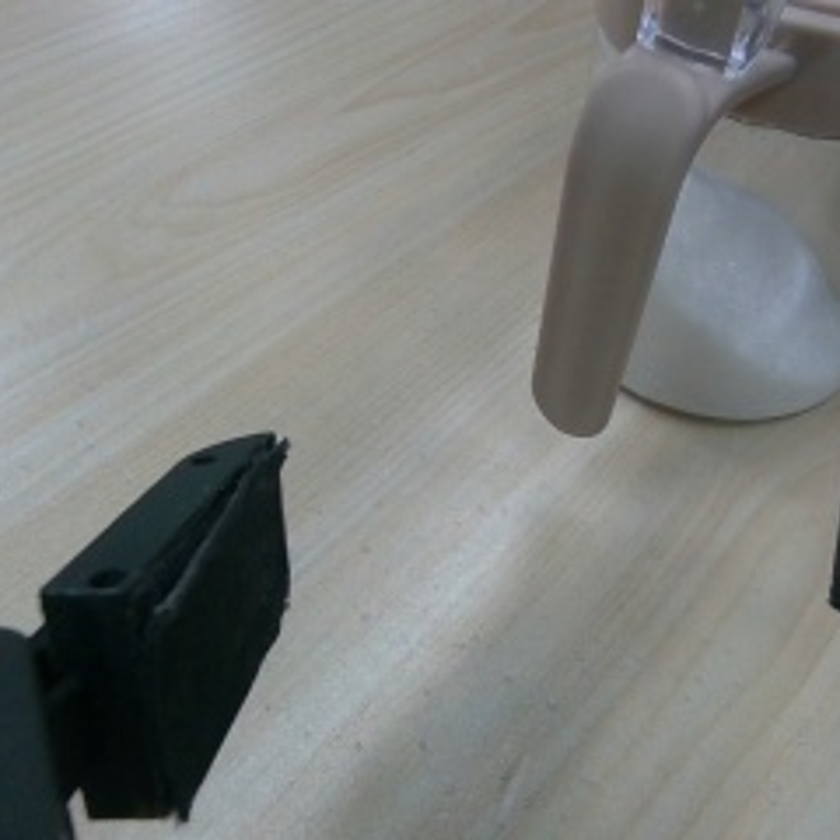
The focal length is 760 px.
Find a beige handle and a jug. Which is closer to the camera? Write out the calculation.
Beige handle: at (656, 103), depth ≈ 10.5 cm
Jug: at (712, 232), depth ≈ 14.6 cm
Depths: 10.5 < 14.6
Closer: beige handle
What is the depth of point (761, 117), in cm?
12.0
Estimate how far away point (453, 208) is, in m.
0.229
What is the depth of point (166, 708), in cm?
6.5
